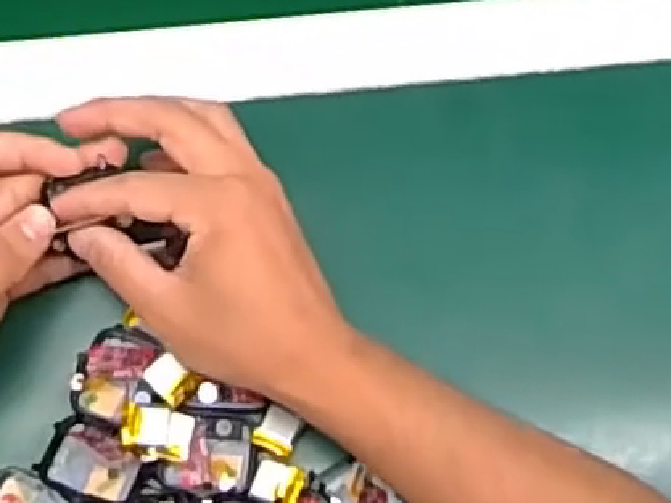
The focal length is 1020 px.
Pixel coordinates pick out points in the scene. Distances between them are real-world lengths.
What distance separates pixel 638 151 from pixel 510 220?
71mm

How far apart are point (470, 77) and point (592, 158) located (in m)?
0.071

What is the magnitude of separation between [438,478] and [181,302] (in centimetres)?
12.1

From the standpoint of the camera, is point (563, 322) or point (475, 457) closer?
point (475, 457)

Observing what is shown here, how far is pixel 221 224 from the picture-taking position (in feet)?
1.276

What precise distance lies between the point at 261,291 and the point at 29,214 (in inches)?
4.23

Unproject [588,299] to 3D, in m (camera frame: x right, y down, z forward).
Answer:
(0.118, 0.023, 0.486)

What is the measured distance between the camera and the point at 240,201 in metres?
0.394

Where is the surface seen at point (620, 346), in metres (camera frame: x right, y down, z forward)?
(0.132, 0.045, 0.480)

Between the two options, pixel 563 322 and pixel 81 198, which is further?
pixel 563 322

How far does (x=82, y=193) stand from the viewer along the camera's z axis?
413mm

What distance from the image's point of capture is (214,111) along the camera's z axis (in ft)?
1.427

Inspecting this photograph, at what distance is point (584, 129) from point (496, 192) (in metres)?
0.054

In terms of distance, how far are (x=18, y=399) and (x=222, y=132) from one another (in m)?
0.152

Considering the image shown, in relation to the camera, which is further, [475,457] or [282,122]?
[282,122]

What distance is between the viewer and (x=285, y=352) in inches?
15.59

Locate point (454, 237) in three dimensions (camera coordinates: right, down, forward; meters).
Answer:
(0.056, -0.006, 0.491)

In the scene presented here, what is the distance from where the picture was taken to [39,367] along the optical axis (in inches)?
17.97

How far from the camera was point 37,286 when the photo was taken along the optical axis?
0.450 meters

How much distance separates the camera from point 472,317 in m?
0.483

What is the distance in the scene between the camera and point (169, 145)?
417 millimetres
